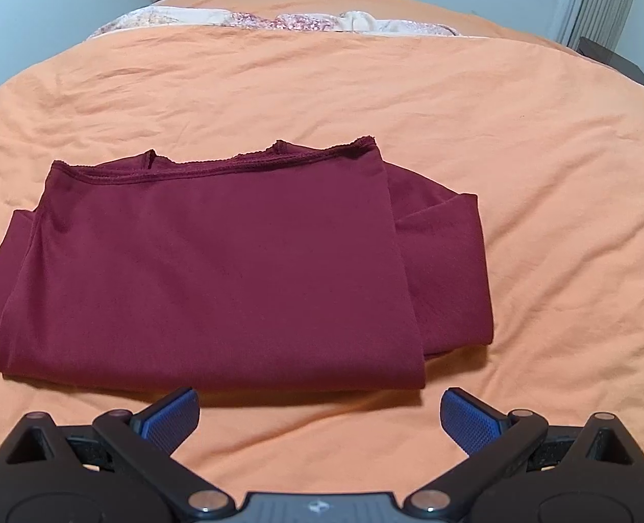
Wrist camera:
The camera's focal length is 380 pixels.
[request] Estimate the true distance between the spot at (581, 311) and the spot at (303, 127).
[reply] 37.6 cm
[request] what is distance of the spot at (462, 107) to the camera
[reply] 46.4 cm
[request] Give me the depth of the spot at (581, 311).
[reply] 28.5 cm
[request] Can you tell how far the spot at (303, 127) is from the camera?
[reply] 46.0 cm
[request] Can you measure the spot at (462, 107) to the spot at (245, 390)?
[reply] 44.1 cm
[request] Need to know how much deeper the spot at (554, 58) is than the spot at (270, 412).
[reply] 23.3 cm
